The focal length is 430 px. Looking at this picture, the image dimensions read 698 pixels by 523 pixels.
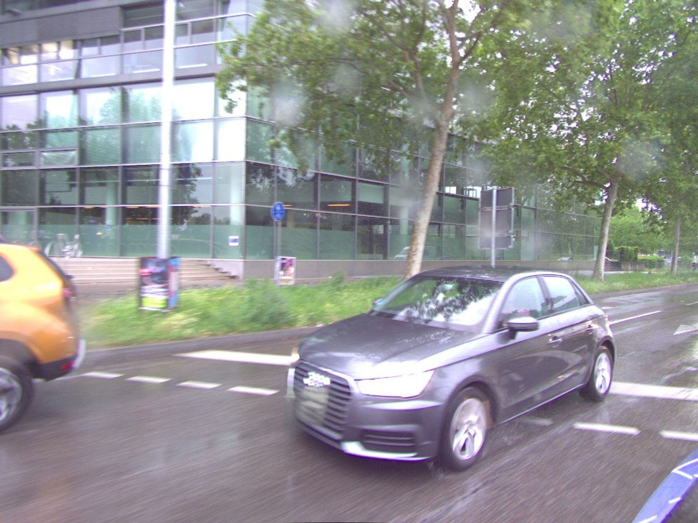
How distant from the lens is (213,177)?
2001 centimetres

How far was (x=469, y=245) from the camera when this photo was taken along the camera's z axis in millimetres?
30867

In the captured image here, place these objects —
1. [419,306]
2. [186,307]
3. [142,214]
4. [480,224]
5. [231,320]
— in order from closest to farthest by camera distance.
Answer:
1. [419,306]
2. [231,320]
3. [186,307]
4. [480,224]
5. [142,214]

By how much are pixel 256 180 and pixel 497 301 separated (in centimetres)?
2474

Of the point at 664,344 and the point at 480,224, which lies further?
the point at 480,224

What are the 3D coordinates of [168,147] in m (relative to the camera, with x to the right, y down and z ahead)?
(-3.19, -1.94, 7.56)

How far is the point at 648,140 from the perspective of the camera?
1773 centimetres

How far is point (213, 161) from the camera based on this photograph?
65.8 ft

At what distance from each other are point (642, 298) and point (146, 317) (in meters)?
17.6

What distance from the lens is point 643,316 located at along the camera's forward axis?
11.6m

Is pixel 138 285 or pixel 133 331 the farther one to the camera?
pixel 138 285

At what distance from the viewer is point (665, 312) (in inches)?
485

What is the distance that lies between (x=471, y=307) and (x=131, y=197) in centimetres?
4190

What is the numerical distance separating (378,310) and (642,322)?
877 cm

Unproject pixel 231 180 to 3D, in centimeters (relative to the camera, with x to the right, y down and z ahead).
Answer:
(-603, -400, 2202)

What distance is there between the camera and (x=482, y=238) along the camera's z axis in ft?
57.0

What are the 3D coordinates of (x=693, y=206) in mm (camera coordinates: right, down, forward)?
(25295, -3901, 32380)

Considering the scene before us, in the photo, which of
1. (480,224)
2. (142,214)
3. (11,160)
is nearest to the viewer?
(480,224)

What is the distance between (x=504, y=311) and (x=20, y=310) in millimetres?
4432

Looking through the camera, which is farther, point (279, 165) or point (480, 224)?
point (279, 165)

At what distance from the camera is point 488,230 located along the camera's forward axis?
17.2 metres

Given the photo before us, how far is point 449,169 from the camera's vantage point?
3432cm

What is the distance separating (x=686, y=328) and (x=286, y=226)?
65.0m
